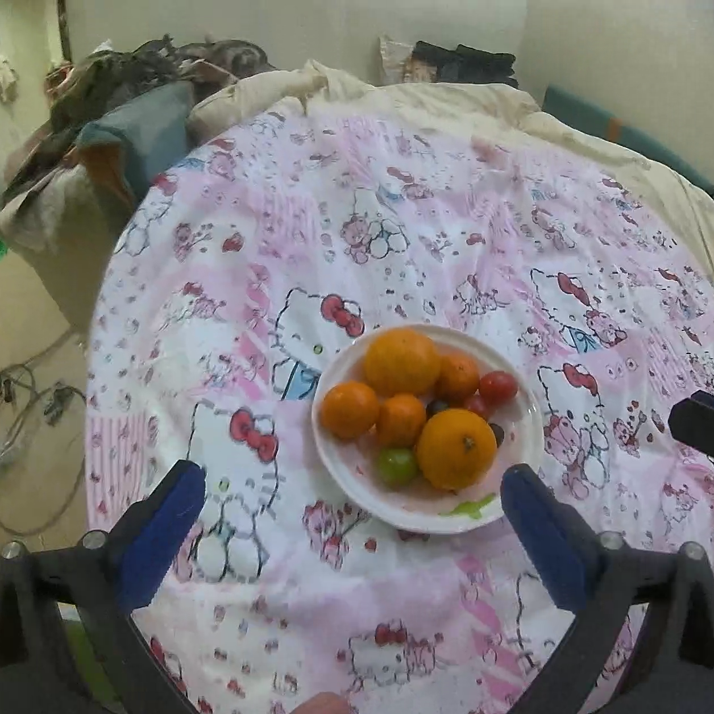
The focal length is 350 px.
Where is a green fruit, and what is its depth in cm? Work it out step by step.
Location: (397, 465)
Opposite edges: (375, 468), (418, 468)
Size in the image = 418 - 375 = 43 px
Actual size: about 3.2 cm
Distance = focal length * actual size / size in the image = 350 * 3.2 / 43 = 26.0 cm
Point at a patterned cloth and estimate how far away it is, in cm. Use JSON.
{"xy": [407, 228], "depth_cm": 43.2}
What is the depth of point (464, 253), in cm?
42.4
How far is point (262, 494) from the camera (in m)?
0.23
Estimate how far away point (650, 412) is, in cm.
29.4
